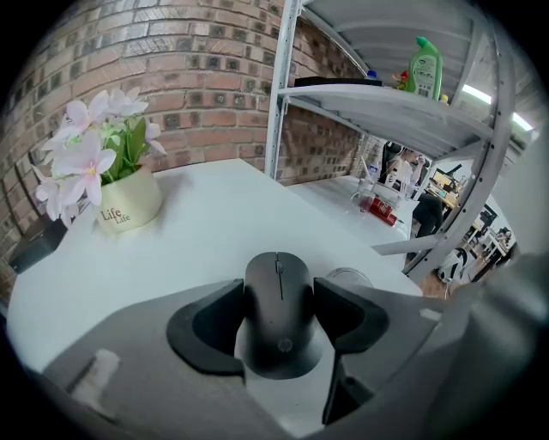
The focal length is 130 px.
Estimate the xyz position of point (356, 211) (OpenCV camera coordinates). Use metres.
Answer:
(0.362, -0.018, 0.537)

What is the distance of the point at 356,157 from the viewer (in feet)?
3.325

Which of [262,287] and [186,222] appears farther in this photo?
[186,222]

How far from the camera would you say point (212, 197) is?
227mm

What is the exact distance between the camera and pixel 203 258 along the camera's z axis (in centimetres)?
12.9

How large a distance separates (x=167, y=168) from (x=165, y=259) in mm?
365

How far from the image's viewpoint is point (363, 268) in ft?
0.455

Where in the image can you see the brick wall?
[198,78]

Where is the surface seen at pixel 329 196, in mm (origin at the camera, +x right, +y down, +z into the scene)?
(273, -101, 639)

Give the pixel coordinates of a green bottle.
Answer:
[425,64]

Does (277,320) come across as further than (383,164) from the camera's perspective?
No

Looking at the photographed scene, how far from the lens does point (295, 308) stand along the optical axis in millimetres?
79

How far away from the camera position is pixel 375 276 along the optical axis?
0.427 ft

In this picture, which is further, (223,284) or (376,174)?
(376,174)

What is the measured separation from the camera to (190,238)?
14.7 centimetres

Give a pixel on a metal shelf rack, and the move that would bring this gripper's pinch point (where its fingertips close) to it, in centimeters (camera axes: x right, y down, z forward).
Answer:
[283, 95], offset (1.5, -46.1, 23.7)

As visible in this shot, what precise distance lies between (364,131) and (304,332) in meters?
1.209

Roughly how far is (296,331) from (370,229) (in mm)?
514

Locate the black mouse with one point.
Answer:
[279, 331]

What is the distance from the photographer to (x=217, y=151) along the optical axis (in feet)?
1.317

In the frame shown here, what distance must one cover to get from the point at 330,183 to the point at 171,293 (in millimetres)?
884
